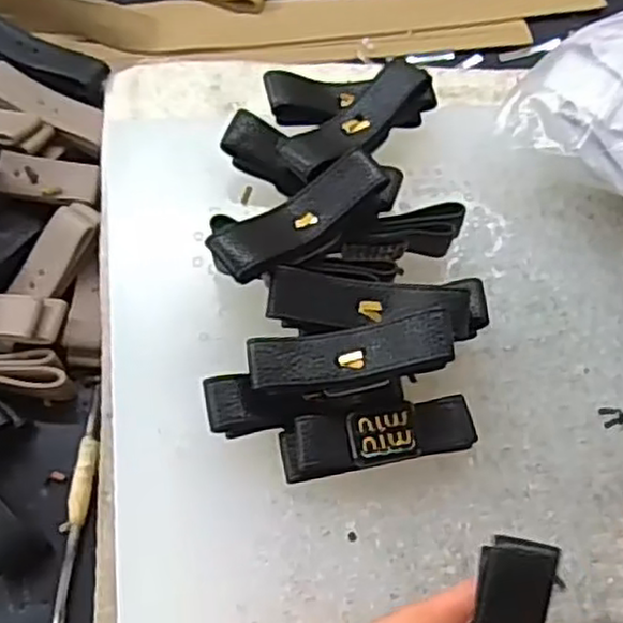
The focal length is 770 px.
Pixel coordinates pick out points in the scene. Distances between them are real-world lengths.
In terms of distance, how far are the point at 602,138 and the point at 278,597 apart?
20.1cm

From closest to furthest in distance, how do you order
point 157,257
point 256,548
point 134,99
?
1. point 256,548
2. point 157,257
3. point 134,99

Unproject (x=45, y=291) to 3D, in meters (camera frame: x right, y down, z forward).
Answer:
(-0.104, -0.007, 0.317)

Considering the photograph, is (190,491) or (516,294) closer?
(190,491)

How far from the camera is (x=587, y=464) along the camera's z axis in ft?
0.866

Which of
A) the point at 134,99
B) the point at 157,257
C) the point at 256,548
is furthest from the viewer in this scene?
the point at 134,99

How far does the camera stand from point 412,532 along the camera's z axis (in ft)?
0.829

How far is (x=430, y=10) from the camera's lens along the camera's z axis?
1.335 feet

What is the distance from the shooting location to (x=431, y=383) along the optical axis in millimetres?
273

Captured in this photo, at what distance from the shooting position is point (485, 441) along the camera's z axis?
0.873 ft

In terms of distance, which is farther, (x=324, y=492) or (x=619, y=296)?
(x=619, y=296)

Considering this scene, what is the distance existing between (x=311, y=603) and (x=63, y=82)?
0.240 m

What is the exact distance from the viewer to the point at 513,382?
0.275 meters

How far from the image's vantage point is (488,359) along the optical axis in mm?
278

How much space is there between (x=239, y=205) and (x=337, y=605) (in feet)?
0.491

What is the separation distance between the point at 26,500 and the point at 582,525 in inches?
7.92

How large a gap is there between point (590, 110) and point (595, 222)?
0.044 metres

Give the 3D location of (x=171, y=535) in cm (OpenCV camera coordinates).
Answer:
(-4.4, 7.2, 24.9)

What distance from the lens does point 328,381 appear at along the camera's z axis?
24.6 centimetres

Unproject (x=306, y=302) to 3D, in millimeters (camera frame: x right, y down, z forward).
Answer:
(-1, -3, 256)

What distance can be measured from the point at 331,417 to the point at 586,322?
0.108 metres

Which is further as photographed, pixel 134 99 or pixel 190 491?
pixel 134 99

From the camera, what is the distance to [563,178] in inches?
12.26
